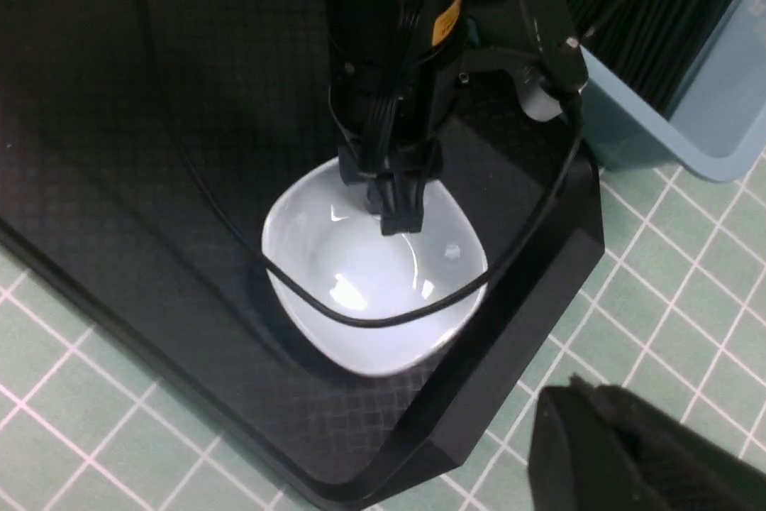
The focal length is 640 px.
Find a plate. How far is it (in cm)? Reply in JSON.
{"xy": [369, 283], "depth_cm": 39.7}
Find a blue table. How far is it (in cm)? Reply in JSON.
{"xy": [659, 283], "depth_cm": 45.5}
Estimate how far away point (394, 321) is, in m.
0.385
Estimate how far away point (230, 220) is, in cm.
38.9
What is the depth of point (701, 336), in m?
0.453
